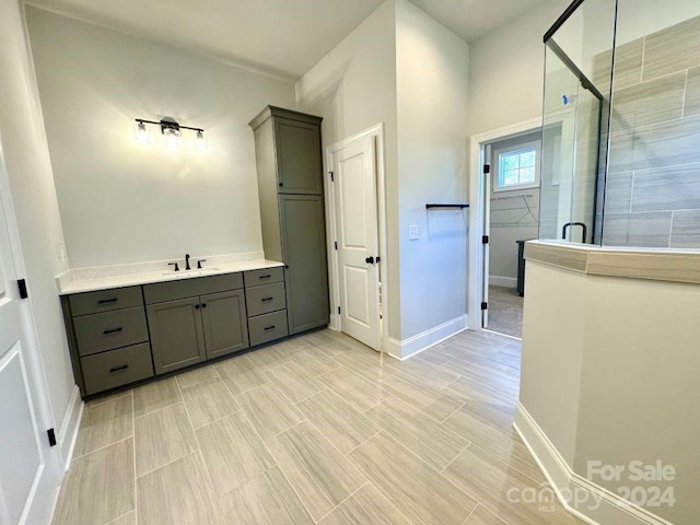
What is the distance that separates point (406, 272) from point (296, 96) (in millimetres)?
2745

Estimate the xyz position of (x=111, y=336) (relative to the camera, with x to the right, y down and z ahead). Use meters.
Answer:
(-1.90, 0.59, 2.15)

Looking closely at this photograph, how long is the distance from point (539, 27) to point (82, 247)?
4482 mm

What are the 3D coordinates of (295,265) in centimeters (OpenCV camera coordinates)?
(-62, 3, 311)

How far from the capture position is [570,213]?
2.01m

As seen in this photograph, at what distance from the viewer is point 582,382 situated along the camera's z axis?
3.71 ft

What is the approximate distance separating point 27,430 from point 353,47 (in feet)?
11.4

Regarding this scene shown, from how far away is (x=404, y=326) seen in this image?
2553 millimetres

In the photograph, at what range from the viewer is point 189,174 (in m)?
2.90

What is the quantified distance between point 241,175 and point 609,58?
351 centimetres

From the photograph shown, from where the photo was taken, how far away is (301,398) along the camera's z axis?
6.72ft

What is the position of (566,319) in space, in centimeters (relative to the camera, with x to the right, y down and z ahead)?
(98, 26, 123)

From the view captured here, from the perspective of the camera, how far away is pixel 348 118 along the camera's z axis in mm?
2787

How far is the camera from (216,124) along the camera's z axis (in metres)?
3.02

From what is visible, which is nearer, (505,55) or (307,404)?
(307,404)

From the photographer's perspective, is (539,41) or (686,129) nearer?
(686,129)

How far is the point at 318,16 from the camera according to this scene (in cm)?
241

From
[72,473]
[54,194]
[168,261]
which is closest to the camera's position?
[72,473]

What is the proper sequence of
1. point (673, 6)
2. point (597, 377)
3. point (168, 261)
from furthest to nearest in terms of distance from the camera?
point (168, 261) > point (673, 6) > point (597, 377)

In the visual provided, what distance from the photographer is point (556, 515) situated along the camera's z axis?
116 centimetres

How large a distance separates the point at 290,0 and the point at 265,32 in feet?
1.61

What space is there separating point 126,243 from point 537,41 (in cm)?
421

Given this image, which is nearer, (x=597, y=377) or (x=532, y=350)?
(x=597, y=377)
